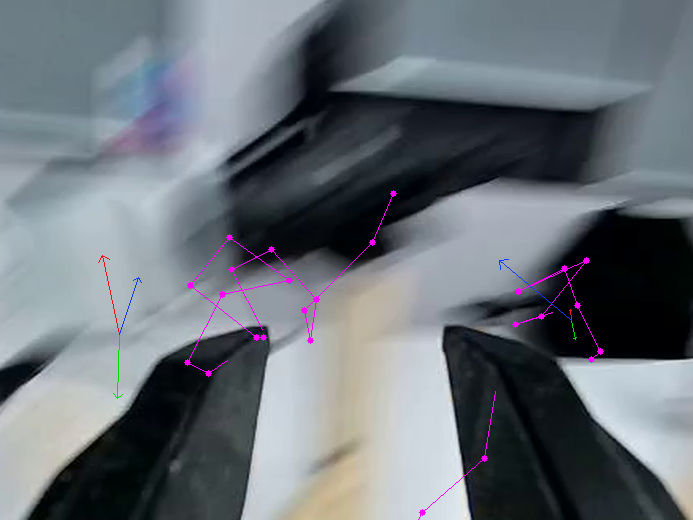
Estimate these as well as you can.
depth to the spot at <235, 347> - 7.9 cm
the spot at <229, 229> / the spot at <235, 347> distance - 13.3 cm
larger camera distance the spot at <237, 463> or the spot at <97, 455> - the spot at <237, 463>
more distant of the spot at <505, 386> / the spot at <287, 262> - the spot at <287, 262>
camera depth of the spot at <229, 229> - 20.5 cm
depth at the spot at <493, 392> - 6.9 cm
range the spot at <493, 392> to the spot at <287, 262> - 15.4 cm
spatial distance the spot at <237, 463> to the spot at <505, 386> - 4.5 cm
